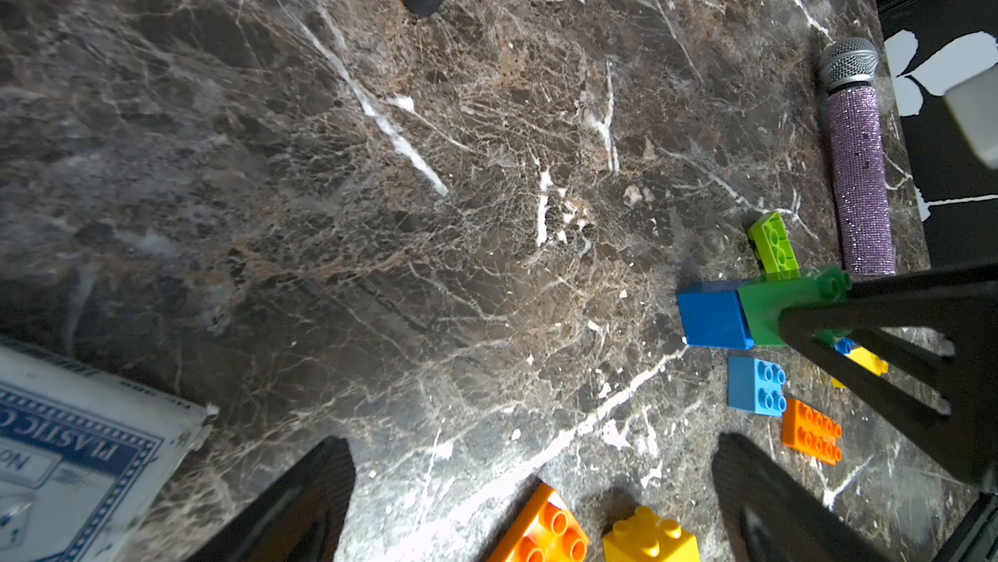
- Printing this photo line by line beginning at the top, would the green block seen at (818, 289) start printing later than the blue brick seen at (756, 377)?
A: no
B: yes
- A
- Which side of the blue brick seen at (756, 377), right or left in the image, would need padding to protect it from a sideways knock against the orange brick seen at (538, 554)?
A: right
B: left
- B
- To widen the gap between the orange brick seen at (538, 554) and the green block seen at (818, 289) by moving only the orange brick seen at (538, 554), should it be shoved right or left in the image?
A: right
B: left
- B
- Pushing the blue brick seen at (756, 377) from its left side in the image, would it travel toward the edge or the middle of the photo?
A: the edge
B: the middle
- A
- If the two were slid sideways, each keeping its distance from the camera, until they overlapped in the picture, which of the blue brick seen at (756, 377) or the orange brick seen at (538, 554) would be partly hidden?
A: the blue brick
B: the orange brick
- A
